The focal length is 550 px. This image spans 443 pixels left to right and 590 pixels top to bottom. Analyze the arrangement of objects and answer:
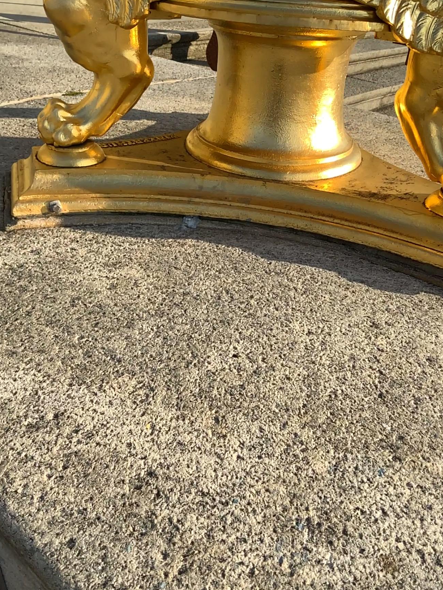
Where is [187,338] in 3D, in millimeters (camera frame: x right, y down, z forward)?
(-39, 51, 638)

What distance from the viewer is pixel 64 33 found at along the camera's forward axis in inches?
31.1

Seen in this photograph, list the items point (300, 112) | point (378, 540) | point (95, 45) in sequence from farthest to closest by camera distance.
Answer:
point (300, 112) > point (95, 45) > point (378, 540)

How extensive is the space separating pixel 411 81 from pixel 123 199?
0.46m

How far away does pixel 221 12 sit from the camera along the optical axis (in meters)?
0.69

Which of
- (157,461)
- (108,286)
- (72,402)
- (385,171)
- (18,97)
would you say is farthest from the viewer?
(18,97)

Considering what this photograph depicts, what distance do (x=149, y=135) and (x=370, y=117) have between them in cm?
63

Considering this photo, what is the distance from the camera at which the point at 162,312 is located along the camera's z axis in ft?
2.22

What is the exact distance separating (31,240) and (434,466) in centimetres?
62

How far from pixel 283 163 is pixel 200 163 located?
138 millimetres

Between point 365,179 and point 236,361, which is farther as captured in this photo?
point 365,179

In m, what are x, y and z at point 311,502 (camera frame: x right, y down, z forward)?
(0.08, 0.18, 0.46)

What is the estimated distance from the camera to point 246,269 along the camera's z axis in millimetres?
777

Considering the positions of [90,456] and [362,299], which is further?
[362,299]

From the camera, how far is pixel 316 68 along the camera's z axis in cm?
85

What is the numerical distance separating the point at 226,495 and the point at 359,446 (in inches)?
5.5

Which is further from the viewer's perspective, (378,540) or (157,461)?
(157,461)

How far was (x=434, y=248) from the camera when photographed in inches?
30.7

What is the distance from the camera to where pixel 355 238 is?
0.83m

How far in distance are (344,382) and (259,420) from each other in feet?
0.37

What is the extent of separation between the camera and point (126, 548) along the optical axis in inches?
16.7

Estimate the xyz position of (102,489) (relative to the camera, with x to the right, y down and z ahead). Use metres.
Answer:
(-0.10, 0.17, 0.46)

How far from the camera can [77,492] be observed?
46cm
